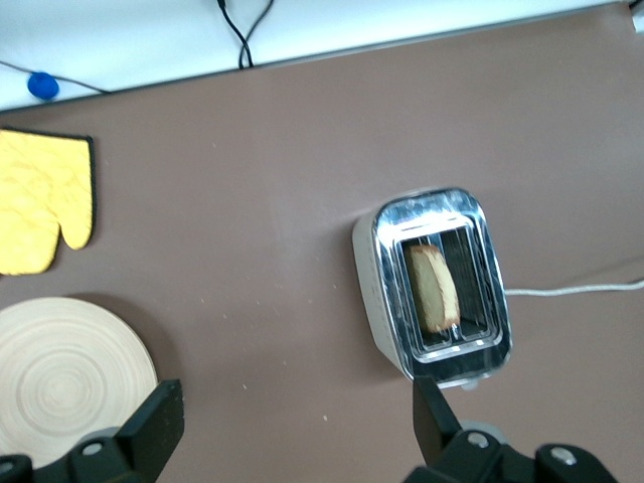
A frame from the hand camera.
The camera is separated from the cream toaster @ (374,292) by 52.5 centimeters.
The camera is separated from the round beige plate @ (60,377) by 60.7 centimeters.
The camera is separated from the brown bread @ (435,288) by 45.4 centimeters.
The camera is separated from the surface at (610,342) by 69.8 centimeters.
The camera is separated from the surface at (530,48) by 71.1 centimeters.
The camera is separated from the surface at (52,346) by 59.9 centimeters.
